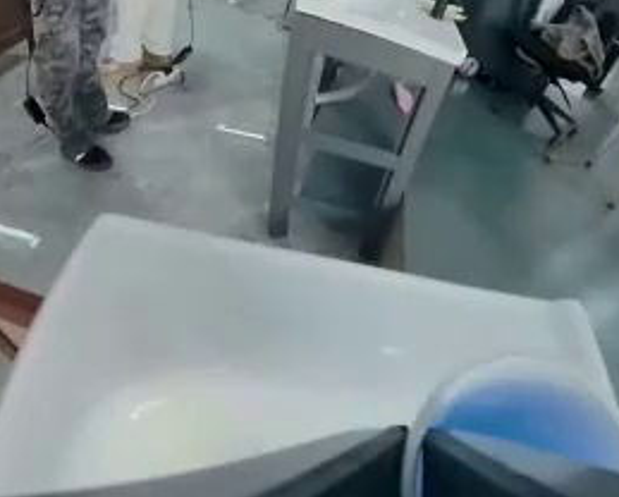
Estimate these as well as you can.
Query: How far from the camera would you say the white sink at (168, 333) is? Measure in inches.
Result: Roughly 8.9 inches.
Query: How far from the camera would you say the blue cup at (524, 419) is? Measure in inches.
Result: Roughly 4.1 inches.
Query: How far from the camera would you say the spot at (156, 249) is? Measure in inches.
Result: Roughly 10.3 inches.
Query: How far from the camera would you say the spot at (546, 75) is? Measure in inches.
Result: Roughly 64.2 inches.
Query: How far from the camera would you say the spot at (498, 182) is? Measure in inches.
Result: Roughly 50.2 inches.
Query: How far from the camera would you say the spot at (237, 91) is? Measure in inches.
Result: Roughly 75.8 inches.
